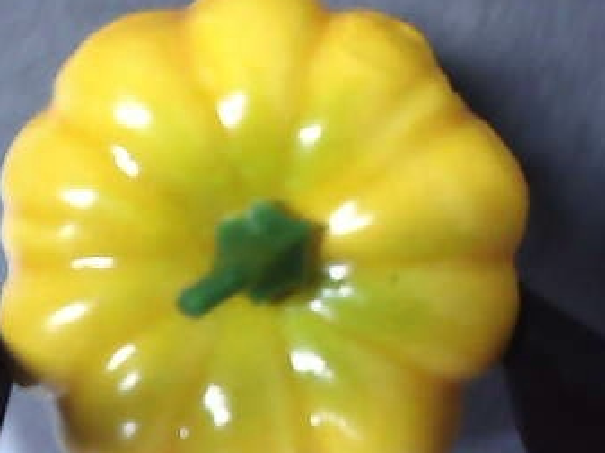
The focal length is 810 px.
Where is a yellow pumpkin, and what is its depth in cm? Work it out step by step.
Position in the image: (261, 232)
Edge pixels: (6, 160), (501, 349)
Span in the image = √((501 - 6)² + (349 - 160)²) = 530 px
Physical span ≈ 6.6 cm
Distance from the camera = focal length × physical span / span in the image = 810 × 6.6 / 530 = 10.1 cm
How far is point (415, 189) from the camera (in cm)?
9.6
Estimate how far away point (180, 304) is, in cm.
9.4
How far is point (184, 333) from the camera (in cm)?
9.6
